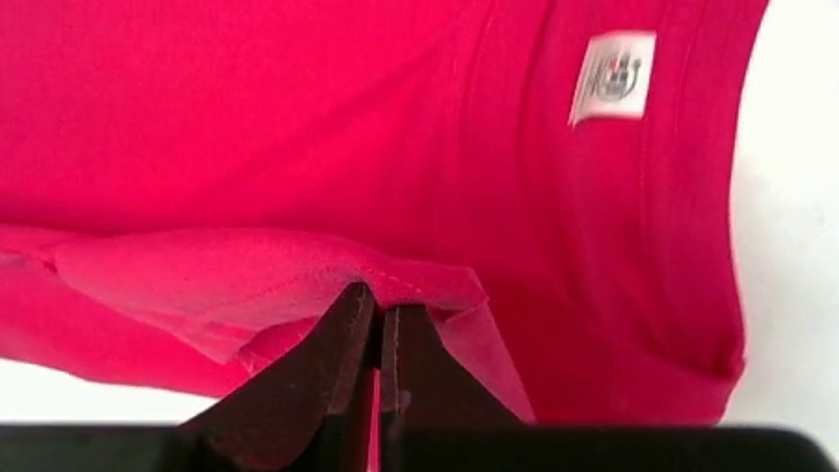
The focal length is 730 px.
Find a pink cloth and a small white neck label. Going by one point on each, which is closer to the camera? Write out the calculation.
Pink cloth: at (190, 52), depth ≈ 26.9 cm
Small white neck label: at (616, 71), depth ≈ 23.0 cm
Depths: 23.0 < 26.9
Closer: small white neck label
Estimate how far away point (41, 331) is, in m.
0.30
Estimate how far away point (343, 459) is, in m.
0.10
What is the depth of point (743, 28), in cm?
21.9
